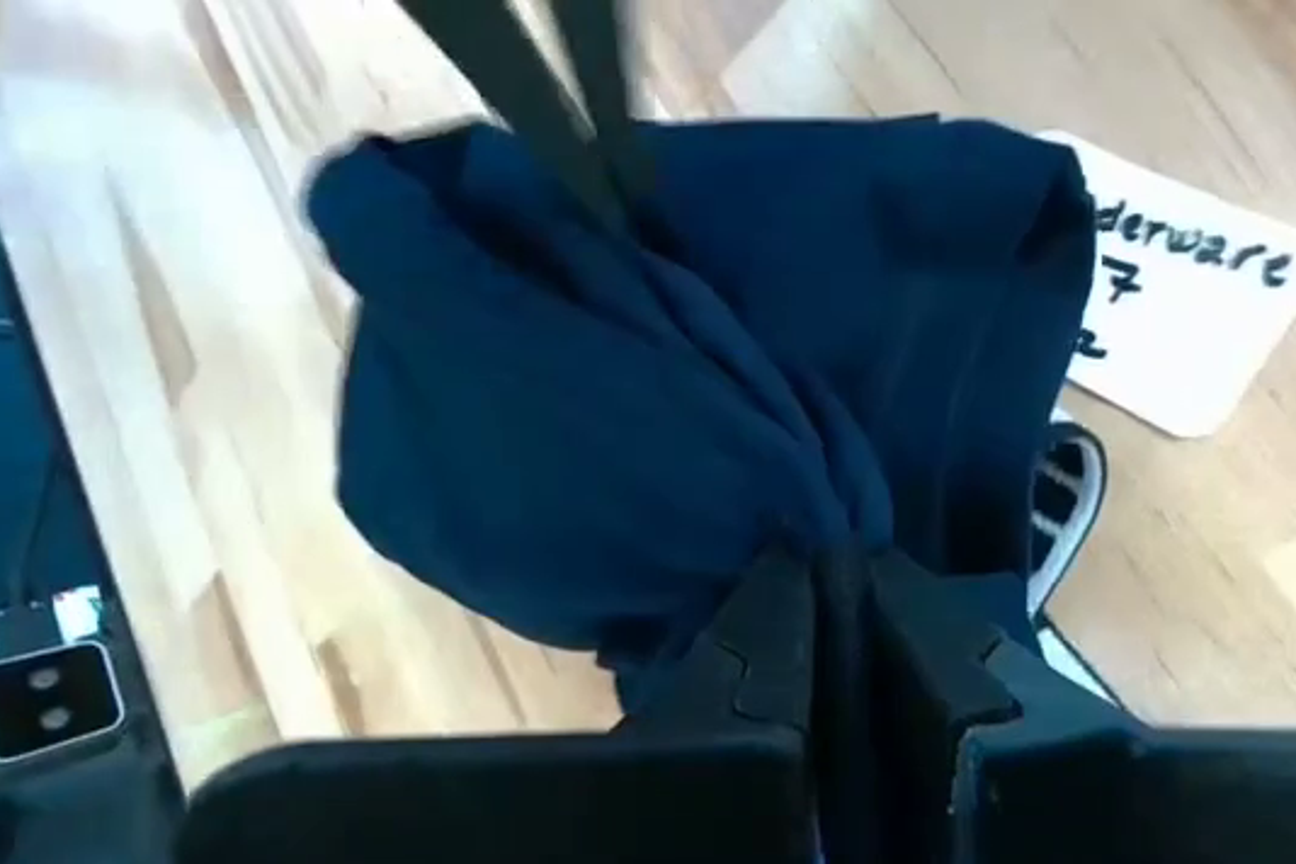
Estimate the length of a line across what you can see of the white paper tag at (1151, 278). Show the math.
Actual span ≈ 3.6 cm
Endpoints: (1102, 396), (1189, 188)
Span in the image = √((1189 − 1102)² + (396 − 188)²) = 225 px
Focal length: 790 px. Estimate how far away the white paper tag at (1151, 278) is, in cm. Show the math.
Depth = focal length × actual span / span in the image = 790 × 3.6 / 225 = 12.6 cm
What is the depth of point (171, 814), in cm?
34.5
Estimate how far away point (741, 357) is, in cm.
12.0
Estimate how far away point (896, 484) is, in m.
0.125
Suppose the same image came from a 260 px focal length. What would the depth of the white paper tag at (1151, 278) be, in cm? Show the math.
Depth = focal length × actual span / span in the image = 260 × 3.6 / 225 = 4.2 cm
